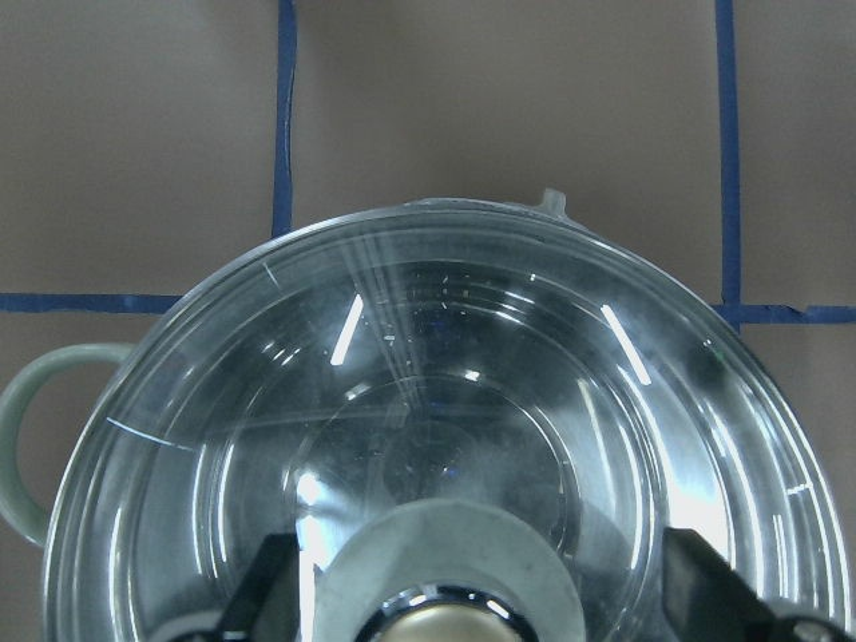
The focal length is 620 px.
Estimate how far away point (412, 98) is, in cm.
33.7
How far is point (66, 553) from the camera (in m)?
0.188
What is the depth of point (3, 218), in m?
0.332
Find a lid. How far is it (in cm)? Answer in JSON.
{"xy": [468, 353], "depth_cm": 27.5}
